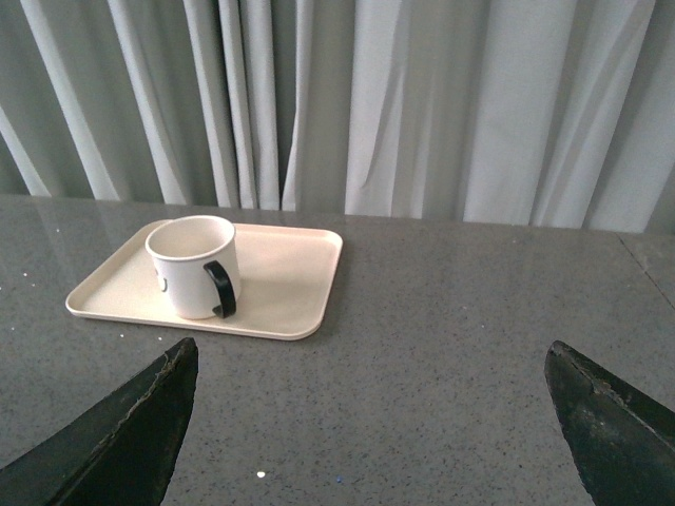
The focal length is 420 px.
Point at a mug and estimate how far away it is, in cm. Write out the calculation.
Location: (191, 248)
Edge pixels: (188, 216), (198, 319)
Apparent size = sqrt((198 - 188)^2 + (319 - 216)^2) = 103 px
Physical size ≈ 12.3 cm
Depth = focal length * physical size / apparent size = 420 * 12.3 / 103 = 50.2 cm
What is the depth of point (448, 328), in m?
0.464
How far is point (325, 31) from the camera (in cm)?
55.8
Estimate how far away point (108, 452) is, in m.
0.066
